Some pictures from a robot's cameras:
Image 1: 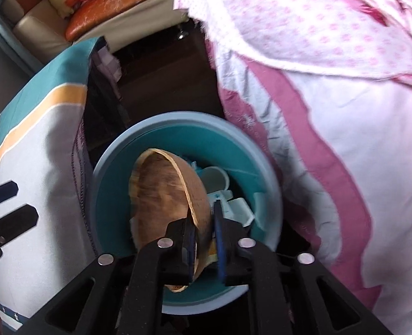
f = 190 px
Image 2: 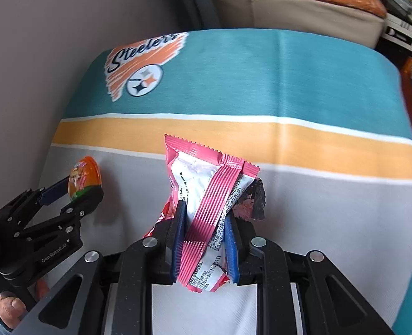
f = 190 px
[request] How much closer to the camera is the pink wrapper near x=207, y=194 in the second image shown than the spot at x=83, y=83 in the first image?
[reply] 15.4 cm.
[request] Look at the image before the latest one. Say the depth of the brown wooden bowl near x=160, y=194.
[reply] 15.7 cm.
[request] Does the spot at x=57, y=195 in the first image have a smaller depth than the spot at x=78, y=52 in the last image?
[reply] Yes.
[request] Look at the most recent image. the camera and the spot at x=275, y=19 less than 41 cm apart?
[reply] No.
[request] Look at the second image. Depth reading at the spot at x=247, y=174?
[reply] 11.2 cm.
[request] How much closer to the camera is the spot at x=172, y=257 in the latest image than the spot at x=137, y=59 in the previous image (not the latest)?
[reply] 90.8 cm.
